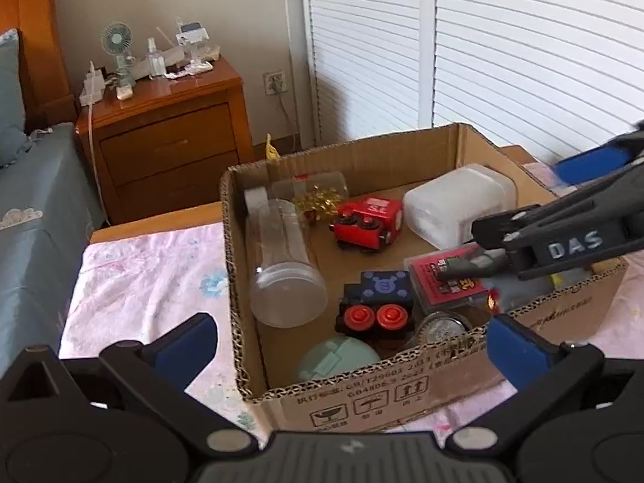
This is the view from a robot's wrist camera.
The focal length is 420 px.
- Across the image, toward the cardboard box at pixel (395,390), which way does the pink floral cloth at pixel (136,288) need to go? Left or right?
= right
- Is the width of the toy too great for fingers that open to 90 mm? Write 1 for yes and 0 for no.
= 0
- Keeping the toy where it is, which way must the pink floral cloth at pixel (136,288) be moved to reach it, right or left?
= right
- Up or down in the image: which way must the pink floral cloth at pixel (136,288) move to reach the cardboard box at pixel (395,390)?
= down
